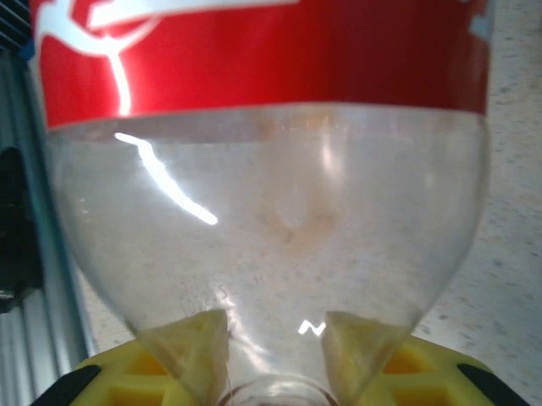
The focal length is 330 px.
Query: What's the distance from my viewpoint to the surface at column 506, row 187?
Result: Depth: 0.189 m.
Query: How far is the surface at column 495, row 164 to the surface at column 16, row 341?
Result: Around 0.415 m, point to point.
Query: what is distance of the surface at column 29, row 24 to the camera
Result: Maybe 0.500 m.
Query: From this vantage point, how far off is the surface at column 28, row 117?
Result: Estimated at 0.426 m.
Query: What's the 3D distance the surface at column 28, row 117 to the surface at column 506, row 187?
Result: Approximately 0.521 m.
Query: the depth at the surface at column 517, row 352?
Result: It's about 0.165 m away.
Query: please estimate depth for the surface at column 497, row 241
Result: Roughly 0.183 m.
Query: From this vantage point, how far off is the surface at column 495, row 164?
Result: Maybe 0.195 m.
